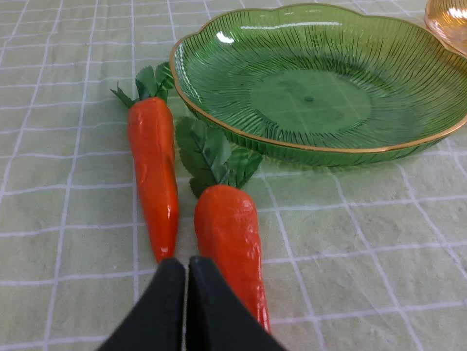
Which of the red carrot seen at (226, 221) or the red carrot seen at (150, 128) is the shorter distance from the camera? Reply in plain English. Comparing the red carrot seen at (226, 221) and the red carrot seen at (150, 128), the smaller distance from the camera belongs to the red carrot seen at (226, 221).
